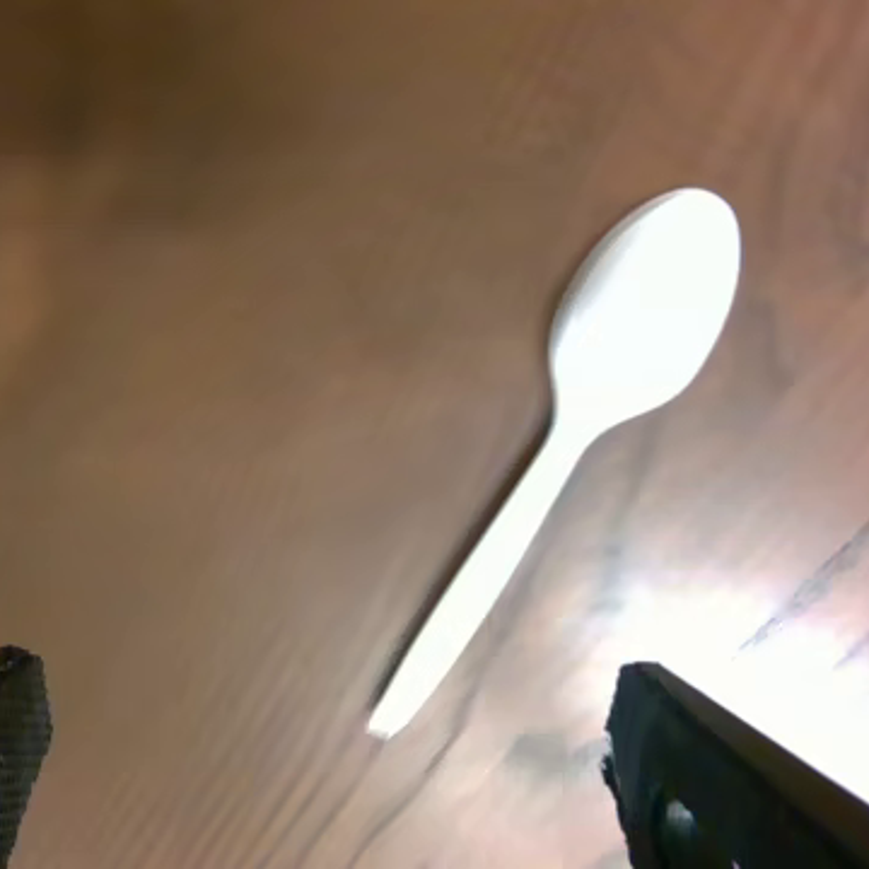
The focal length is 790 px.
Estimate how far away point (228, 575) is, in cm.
21.6
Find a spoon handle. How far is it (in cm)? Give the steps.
Pixel: (471, 592)
Edges: (379, 735), (579, 430)
Size in pixels = sqrt((579 - 379)^2 + (735 - 430)^2) = 365 px
Real size: about 10.3 cm
Depth = focal length * real size / size in pixels = 790 * 10.3 / 365 = 22.3 cm
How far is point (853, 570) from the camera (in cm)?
20.6
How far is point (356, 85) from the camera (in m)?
0.188
